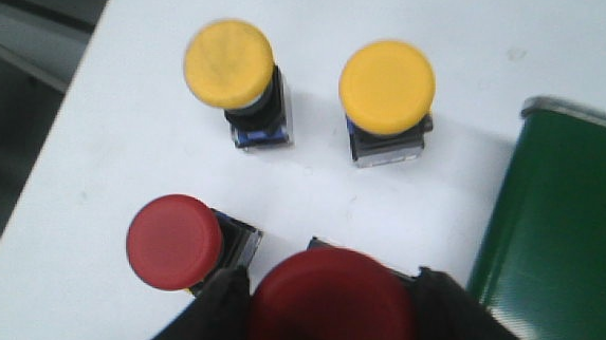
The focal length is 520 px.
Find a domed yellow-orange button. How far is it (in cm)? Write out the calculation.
Location: (387, 82)
Edge pixels: (345, 108), (431, 65)
Apparent size = √((431 − 345)² + (108 − 65)²) = 96 px
True size ≈ 3.8 cm
Depth = focal length × true size ÷ apparent size = 520 × 3.8 ÷ 96 = 20.6 cm
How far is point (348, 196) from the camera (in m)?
0.28
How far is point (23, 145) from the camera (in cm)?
112.7
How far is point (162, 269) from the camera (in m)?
0.20
